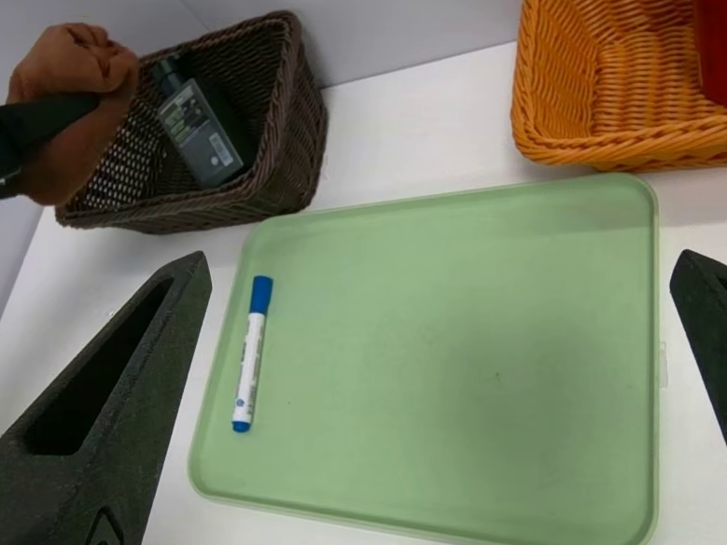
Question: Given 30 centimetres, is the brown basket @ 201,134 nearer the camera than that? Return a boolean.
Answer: False

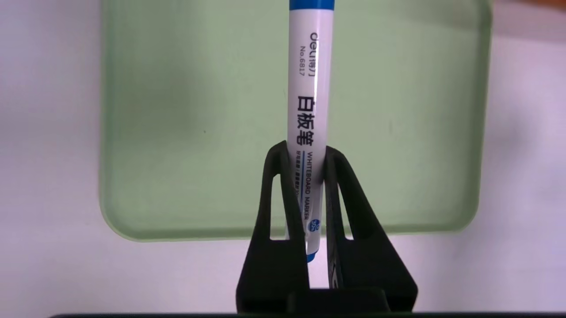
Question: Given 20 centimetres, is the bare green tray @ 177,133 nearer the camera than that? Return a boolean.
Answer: False

